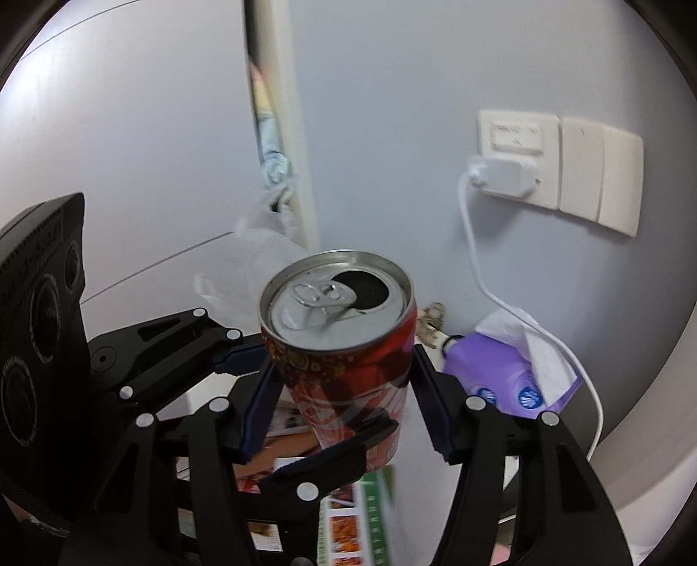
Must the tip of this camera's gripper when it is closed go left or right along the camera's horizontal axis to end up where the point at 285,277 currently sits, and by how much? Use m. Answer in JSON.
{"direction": "left", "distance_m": 0.023}

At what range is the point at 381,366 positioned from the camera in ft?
0.266

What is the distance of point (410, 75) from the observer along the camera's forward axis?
0.794ft

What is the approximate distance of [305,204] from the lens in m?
0.511

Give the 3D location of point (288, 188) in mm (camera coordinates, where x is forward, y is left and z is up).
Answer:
(504, 118, 201)

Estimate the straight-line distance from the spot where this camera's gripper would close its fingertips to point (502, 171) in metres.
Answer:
0.219

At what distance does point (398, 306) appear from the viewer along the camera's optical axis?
82mm

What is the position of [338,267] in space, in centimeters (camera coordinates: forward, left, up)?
(9.9, 0.3, 0.8)

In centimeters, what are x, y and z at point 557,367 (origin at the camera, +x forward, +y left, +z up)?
(16.2, -17.5, -6.6)

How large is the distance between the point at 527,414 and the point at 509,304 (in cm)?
14.6

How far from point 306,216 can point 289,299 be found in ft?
1.515

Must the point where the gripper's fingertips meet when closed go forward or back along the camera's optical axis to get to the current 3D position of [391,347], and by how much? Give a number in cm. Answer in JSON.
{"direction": "back", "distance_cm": 5.0}

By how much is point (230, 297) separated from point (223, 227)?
0.695 ft

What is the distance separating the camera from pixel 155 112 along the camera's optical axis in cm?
29.4

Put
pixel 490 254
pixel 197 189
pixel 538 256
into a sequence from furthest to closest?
1. pixel 197 189
2. pixel 490 254
3. pixel 538 256

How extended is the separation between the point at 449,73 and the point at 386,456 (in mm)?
353

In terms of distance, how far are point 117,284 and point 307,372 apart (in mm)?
487

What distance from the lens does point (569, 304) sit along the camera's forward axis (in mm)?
211

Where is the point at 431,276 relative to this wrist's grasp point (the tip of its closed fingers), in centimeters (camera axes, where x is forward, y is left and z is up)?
(23.9, -12.1, 5.4)

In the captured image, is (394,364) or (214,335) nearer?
(394,364)

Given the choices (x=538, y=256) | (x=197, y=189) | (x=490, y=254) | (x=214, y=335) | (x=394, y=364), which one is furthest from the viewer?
(x=197, y=189)

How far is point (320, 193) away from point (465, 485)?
505mm

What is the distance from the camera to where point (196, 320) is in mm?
116

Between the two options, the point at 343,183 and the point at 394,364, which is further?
the point at 343,183

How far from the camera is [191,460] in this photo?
0.048m

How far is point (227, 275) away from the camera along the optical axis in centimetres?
49.7
